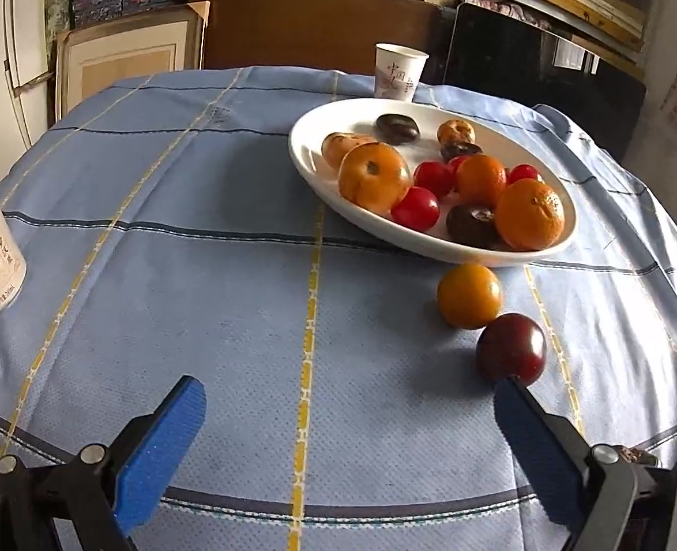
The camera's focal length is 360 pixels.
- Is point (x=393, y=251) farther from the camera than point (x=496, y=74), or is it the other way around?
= point (x=496, y=74)
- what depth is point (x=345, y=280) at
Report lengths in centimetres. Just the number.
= 21.7
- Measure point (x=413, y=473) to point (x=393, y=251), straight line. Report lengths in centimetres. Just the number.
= 14.5
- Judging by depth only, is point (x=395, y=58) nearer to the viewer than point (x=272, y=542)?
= No
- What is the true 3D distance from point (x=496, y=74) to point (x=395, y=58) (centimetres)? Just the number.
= 93.4
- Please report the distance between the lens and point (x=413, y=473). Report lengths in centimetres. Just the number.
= 14.0
